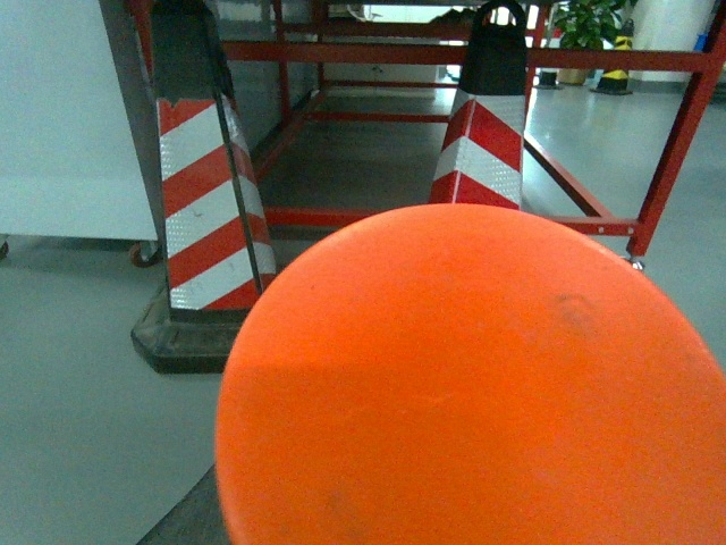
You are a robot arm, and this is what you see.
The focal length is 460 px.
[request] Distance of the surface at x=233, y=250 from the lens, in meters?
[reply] Roughly 0.889 meters.
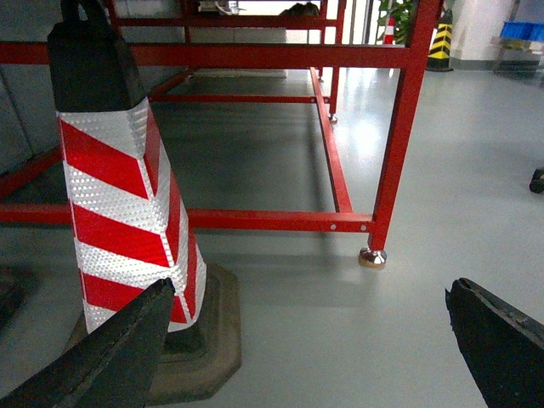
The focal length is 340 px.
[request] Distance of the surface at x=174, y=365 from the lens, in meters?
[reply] Roughly 0.671 meters.
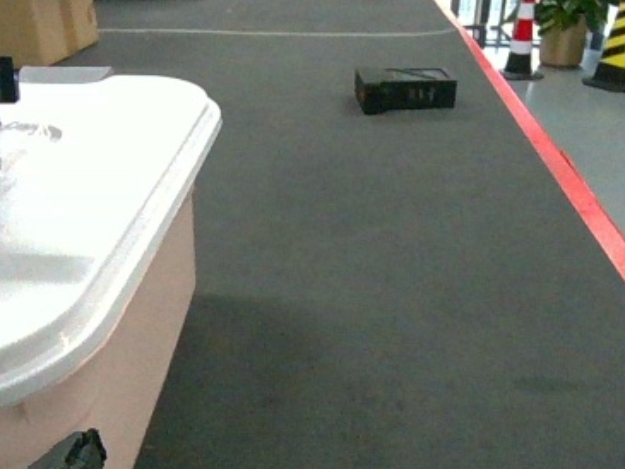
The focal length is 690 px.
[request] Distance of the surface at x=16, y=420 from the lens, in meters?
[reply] Roughly 0.244 meters.
